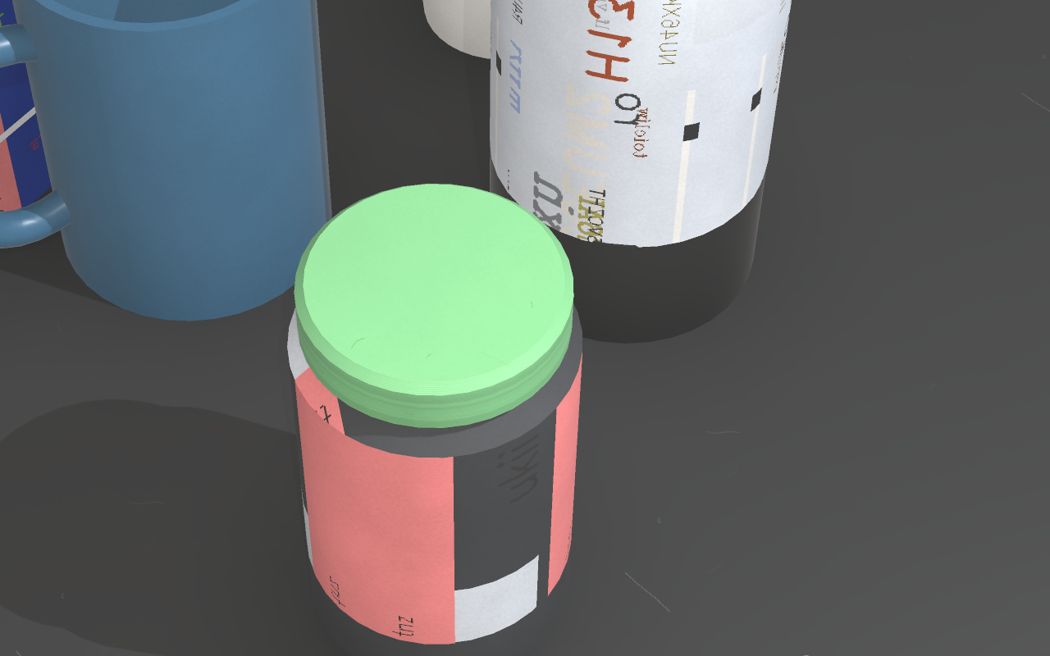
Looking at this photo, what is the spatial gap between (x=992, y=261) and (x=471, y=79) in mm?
166

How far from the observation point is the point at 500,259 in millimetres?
481

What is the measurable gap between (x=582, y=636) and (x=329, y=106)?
0.655ft

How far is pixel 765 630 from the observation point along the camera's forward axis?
1.843ft

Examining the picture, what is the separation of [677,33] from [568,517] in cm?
11.7

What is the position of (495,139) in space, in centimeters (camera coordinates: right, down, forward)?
(-0.8, -5.0, 59.7)

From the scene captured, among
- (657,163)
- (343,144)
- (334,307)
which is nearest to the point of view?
(334,307)

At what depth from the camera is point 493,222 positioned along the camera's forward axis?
488 mm

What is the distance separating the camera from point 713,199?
1.915 feet

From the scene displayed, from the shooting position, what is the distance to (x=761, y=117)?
0.577 m

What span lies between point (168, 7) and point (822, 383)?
211 mm

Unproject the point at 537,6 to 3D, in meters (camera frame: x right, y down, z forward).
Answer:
(0.003, -0.077, 0.539)

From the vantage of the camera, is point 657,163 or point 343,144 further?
point 343,144

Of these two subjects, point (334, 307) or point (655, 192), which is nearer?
point (334, 307)

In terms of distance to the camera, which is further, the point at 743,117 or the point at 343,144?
the point at 343,144

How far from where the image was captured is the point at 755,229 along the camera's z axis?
0.620 metres

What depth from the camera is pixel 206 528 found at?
57.8cm

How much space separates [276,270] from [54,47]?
0.321 ft

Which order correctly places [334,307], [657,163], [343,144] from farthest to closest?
[343,144], [657,163], [334,307]

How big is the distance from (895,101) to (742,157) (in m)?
0.120

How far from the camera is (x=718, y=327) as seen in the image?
62.4 cm

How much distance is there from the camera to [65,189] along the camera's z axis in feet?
1.973

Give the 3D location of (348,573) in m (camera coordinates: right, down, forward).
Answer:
(-0.041, 0.057, 0.519)
